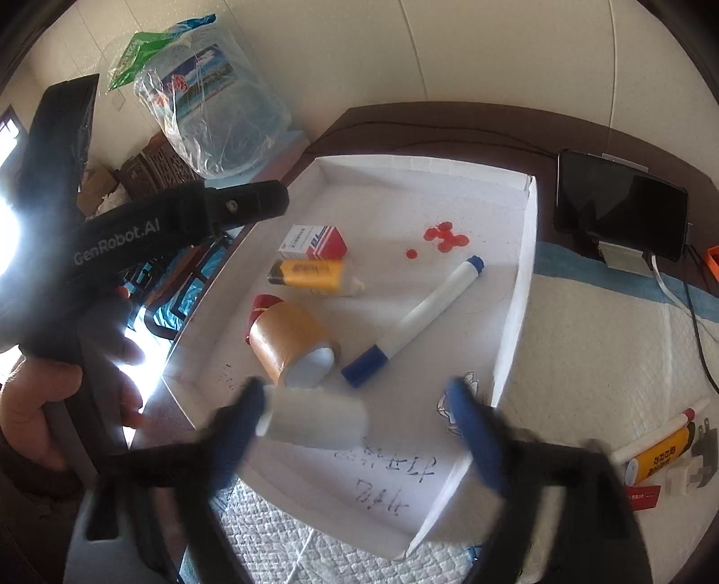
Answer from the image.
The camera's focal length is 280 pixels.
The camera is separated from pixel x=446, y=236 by 23.3 centimeters.
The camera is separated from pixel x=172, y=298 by 71.6 centimeters.
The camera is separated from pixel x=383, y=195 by 28.7 centimeters.
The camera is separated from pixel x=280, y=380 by 16.5 centimeters.
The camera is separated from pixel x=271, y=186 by 11.5 centimeters.
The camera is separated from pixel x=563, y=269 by 18.2 centimeters.
